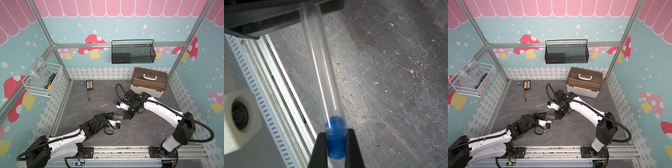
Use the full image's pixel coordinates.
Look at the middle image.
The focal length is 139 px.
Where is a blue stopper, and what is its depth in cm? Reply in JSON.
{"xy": [336, 144], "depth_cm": 8.5}
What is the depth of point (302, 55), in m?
0.278
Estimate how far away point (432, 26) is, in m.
0.190
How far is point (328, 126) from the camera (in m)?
0.088
